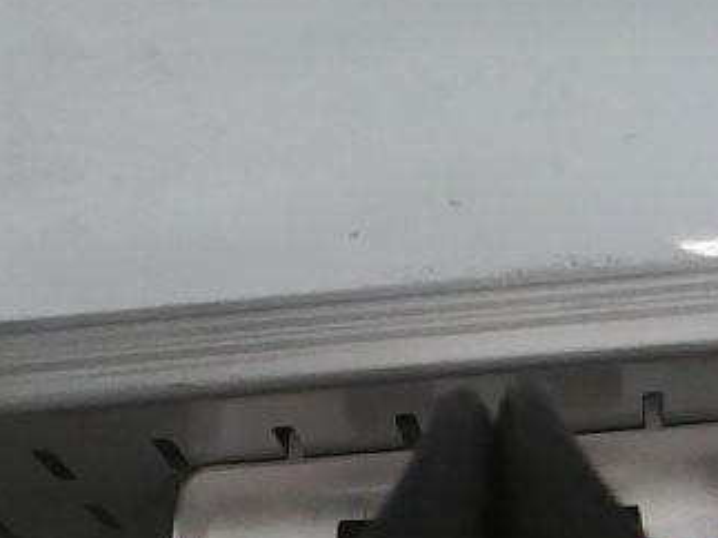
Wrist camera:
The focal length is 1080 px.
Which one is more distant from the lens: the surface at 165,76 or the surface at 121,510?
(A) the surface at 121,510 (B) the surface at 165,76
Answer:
(A) the surface at 121,510
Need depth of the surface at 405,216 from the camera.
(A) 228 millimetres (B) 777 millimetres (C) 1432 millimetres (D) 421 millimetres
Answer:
(A) 228 millimetres
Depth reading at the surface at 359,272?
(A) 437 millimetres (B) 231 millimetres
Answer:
(B) 231 millimetres
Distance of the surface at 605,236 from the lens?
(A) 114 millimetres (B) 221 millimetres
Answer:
(B) 221 millimetres
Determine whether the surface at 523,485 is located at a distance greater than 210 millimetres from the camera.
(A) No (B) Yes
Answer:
(A) No
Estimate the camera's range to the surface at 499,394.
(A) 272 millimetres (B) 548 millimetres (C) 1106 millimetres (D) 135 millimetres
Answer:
(A) 272 millimetres
